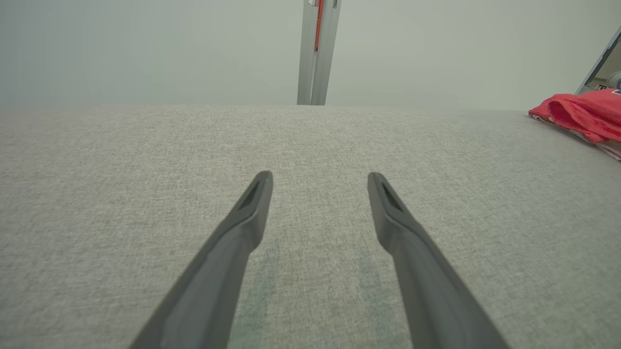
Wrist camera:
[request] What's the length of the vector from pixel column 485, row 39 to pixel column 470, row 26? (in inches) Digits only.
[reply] 2.8
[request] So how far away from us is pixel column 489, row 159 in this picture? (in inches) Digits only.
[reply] 8.9
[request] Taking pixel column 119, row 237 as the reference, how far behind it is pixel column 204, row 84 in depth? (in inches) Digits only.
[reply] 16.4
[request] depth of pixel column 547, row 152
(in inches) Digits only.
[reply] 10.2
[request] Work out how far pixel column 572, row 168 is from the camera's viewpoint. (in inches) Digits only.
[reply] 9.3
